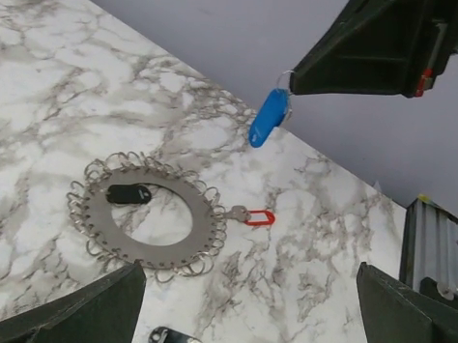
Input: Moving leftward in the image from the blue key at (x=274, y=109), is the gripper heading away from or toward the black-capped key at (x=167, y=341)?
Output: Toward
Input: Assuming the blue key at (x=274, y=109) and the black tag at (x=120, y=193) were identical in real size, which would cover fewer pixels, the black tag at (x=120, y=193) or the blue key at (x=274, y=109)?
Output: The black tag
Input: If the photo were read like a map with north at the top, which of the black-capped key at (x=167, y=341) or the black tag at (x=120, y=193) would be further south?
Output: The black-capped key
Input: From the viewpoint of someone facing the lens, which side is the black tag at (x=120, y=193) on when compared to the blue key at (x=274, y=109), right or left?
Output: Right
